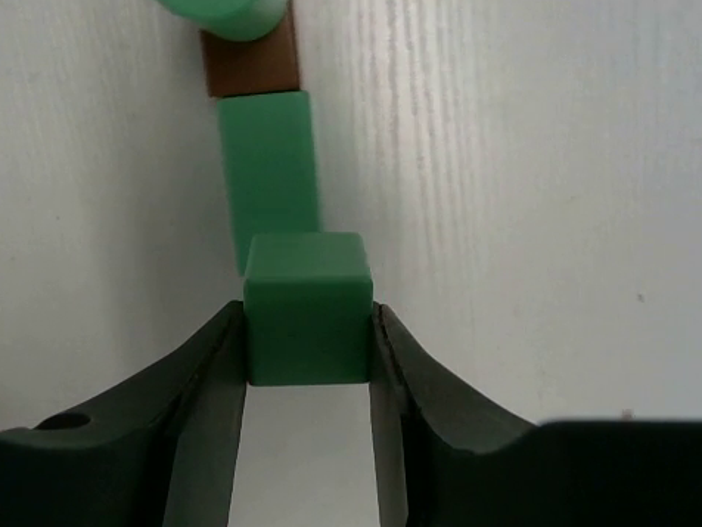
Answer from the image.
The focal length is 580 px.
Query: How much distance separates the camera from pixel (34, 259) (cm)?
Result: 22.1
Query: Checking: how far is pixel (509, 42) from my camera right now (cm)?
Result: 20.7
Query: How far is pixel (151, 260) from me, looking through this camera (cm)?
Result: 22.4
